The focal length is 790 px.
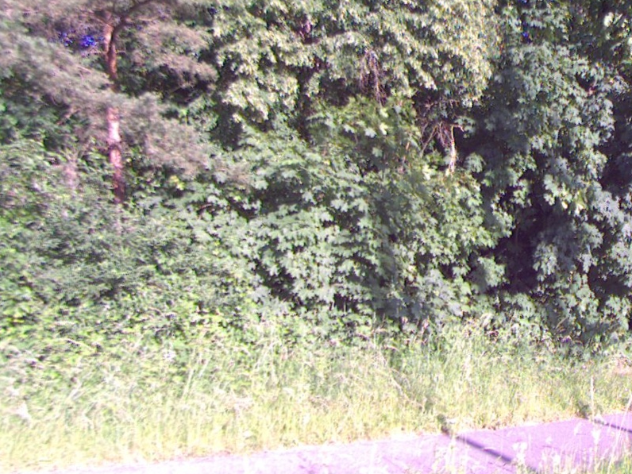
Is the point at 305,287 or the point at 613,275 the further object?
the point at 613,275

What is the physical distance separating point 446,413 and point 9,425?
4091mm

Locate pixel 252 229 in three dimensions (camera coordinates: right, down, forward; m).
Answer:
(-0.79, -0.09, 10.84)

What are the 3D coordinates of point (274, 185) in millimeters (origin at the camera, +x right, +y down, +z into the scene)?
(-537, -683, 11443)

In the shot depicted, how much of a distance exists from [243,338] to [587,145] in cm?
606

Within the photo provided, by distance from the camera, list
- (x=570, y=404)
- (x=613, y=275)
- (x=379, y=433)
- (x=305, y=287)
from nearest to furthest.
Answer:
(x=379, y=433) → (x=570, y=404) → (x=305, y=287) → (x=613, y=275)

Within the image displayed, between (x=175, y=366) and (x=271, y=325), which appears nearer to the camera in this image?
(x=175, y=366)

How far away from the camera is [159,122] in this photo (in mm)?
10577

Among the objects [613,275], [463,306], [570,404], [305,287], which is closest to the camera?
[570,404]

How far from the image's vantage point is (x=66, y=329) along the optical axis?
28.8ft

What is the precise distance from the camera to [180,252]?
11134 mm

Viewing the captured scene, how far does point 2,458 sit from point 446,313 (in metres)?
6.31

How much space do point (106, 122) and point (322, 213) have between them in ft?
9.34

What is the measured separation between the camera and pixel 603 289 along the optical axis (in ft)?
42.8

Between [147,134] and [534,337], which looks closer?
[147,134]

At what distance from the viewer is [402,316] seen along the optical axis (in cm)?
1064

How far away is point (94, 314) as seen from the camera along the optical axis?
911cm

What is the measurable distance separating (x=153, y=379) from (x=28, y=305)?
4.66 feet

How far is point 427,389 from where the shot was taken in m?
8.98

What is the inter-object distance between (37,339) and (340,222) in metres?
4.38

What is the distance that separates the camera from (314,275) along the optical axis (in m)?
10.4

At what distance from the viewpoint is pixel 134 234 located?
9.94 m

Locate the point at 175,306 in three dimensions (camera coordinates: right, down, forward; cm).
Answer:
(-151, 74, 916)
